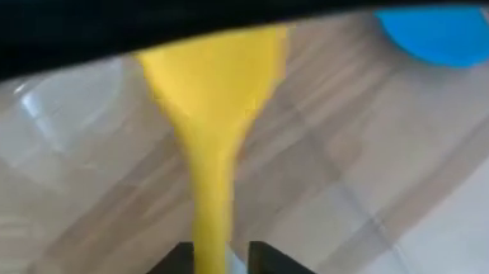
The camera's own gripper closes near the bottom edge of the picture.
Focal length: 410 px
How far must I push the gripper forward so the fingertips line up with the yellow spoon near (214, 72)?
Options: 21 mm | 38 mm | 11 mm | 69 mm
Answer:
38 mm
